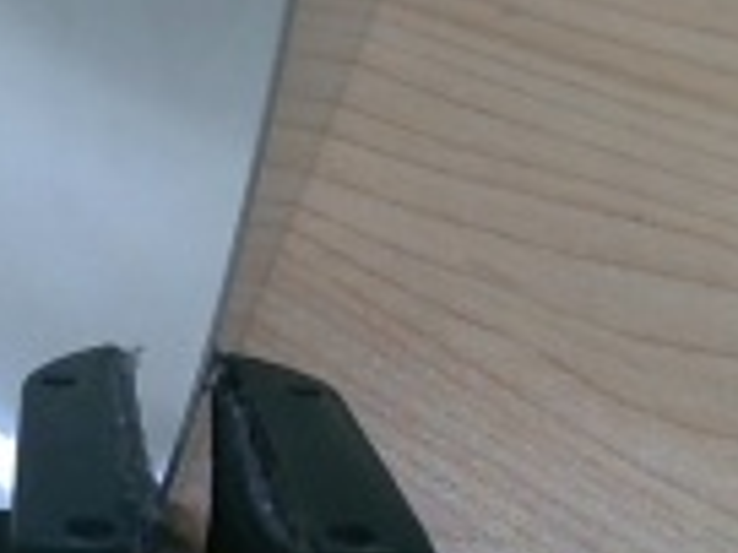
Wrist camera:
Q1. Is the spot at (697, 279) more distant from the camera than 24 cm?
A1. No

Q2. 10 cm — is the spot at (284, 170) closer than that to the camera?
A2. No

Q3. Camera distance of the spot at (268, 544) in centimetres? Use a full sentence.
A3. The spot at (268, 544) appears at a camera distance of 7.8 cm.

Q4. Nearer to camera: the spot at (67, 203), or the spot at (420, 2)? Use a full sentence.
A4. Looking at the spot at (67, 203) and the spot at (420, 2), the camera sits closer to the spot at (67, 203).

